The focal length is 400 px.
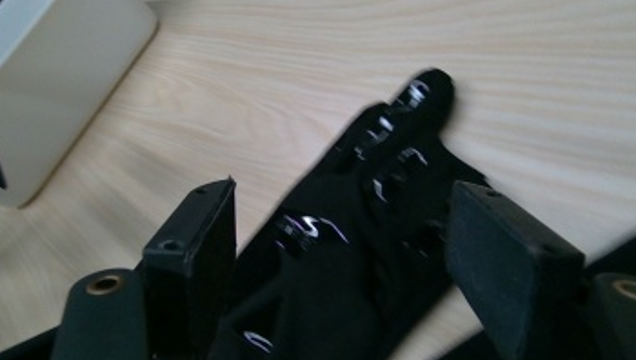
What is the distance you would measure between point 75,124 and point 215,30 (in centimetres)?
17.4

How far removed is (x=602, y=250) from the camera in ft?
0.482

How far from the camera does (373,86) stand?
0.240 m

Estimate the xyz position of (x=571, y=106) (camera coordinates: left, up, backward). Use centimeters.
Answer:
(-11.2, 3.2, -17.7)

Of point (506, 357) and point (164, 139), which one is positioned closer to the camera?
point (506, 357)

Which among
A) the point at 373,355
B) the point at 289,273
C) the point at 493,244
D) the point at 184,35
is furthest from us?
the point at 184,35

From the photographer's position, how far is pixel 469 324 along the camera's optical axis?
6.13 inches

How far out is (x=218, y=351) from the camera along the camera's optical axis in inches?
7.29

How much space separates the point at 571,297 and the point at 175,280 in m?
0.067

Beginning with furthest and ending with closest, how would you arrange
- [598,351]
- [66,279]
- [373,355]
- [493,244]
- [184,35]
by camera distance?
[184,35], [66,279], [373,355], [493,244], [598,351]

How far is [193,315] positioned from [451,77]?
7.56 inches

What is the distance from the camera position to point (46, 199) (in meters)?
0.379

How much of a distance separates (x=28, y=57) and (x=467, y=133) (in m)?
0.372

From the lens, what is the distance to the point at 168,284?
0.066 metres

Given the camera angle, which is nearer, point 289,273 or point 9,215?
point 289,273

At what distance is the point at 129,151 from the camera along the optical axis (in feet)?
1.131

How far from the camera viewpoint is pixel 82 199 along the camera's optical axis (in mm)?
345

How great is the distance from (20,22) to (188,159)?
0.377 m

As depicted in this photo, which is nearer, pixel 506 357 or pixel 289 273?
pixel 506 357

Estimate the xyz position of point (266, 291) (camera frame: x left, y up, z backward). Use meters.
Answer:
(0.026, -0.055, -0.195)

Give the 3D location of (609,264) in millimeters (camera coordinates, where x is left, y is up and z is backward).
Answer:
(-101, -29, -140)

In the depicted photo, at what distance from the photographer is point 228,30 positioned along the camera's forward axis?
362 millimetres

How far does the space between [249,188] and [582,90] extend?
18.1 centimetres
